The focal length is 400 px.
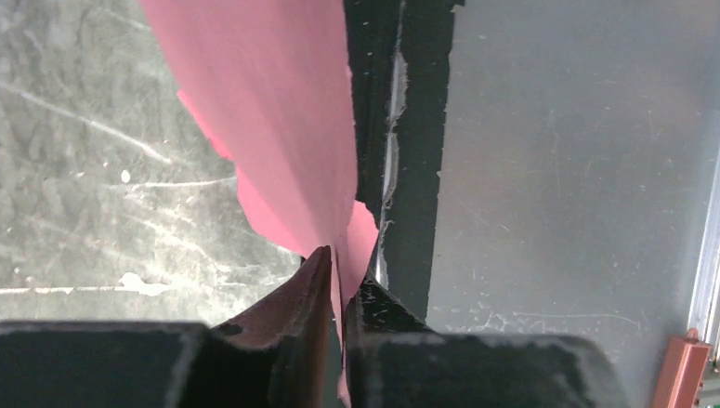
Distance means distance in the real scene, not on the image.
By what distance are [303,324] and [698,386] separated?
0.642 metres

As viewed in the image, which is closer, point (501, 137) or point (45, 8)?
point (45, 8)

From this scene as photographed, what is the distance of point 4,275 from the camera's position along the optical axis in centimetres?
27.2

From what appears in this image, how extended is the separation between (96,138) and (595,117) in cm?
45.9

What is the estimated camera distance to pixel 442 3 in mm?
348

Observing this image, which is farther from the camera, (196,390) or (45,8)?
(45,8)

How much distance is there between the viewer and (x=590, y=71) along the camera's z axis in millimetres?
412

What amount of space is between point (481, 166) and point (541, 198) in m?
0.081

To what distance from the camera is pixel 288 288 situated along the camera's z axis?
0.101 m

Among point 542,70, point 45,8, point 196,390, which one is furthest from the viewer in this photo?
point 542,70

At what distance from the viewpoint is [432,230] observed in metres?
0.372

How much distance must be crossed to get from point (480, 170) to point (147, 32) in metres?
0.299

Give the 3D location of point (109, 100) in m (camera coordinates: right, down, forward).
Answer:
(-0.178, -0.073, 0.280)

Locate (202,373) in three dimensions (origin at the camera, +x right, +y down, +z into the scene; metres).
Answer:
(-0.016, 0.017, 0.039)

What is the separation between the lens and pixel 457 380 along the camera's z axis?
0.102 feet

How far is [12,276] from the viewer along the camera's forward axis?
0.273m

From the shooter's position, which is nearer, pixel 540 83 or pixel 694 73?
pixel 540 83

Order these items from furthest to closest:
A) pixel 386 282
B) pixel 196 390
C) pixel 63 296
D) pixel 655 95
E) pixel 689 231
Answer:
1. pixel 689 231
2. pixel 655 95
3. pixel 386 282
4. pixel 63 296
5. pixel 196 390

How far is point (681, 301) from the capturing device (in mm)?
508

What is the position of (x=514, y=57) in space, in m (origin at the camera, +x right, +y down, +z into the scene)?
(0.145, -0.138, 0.380)

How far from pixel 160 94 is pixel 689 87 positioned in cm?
55.6

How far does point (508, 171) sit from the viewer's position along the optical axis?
0.394m

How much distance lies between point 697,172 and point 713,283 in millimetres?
157
